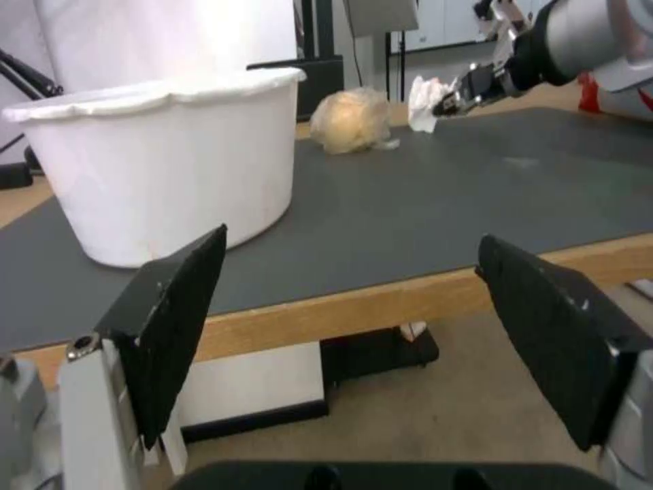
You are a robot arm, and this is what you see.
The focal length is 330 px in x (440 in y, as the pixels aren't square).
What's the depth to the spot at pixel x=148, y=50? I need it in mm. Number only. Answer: 751
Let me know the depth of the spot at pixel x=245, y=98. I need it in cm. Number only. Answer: 22.3
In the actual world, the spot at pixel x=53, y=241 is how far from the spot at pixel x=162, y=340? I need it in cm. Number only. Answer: 30.9
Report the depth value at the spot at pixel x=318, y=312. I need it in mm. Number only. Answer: 217
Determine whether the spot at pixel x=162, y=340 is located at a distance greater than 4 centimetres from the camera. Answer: Yes.
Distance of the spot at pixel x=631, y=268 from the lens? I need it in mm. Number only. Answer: 231
